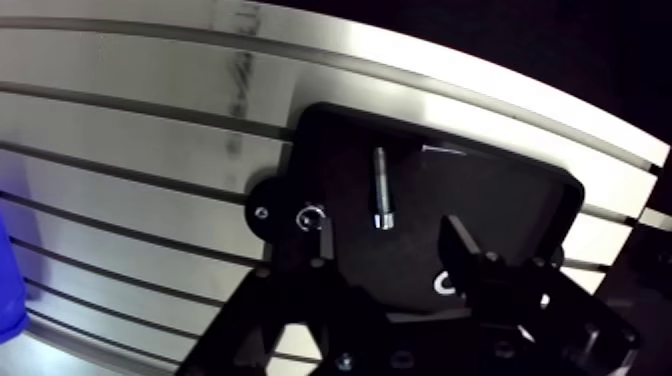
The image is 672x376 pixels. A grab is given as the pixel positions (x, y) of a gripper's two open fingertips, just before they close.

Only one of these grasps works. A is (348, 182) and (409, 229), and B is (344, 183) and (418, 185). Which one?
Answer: B

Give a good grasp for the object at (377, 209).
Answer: [[350, 184], [411, 183]]

